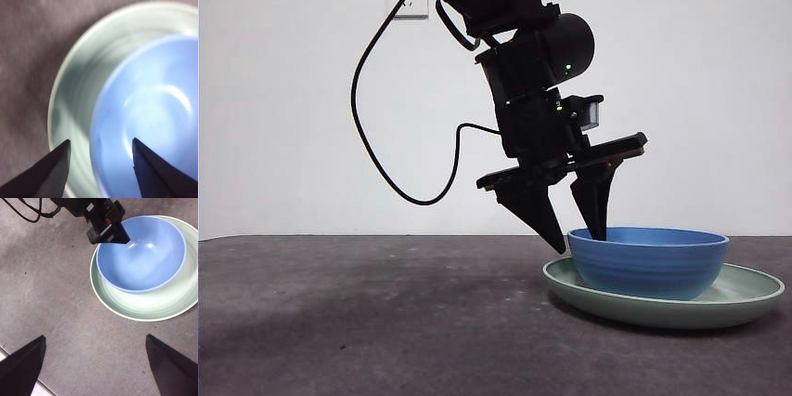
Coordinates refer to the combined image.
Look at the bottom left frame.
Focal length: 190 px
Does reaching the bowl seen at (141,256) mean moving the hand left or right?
Easy: right.
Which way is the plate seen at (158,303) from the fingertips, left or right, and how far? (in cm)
Probably 10.6 cm right.
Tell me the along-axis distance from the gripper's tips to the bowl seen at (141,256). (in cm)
25.3 cm forward.
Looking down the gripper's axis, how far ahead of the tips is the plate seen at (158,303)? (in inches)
About 7.2 in along the axis.
